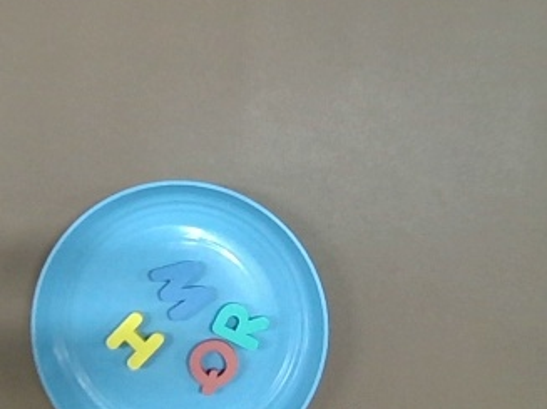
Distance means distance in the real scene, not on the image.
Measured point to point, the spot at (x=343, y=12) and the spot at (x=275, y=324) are 22.1 cm apart.
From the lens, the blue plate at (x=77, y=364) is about 43.6 cm away.
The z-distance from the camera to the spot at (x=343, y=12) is 45.8 cm.
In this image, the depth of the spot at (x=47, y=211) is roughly 44.2 cm.
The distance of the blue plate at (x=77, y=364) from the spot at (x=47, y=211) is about 11.0 cm.
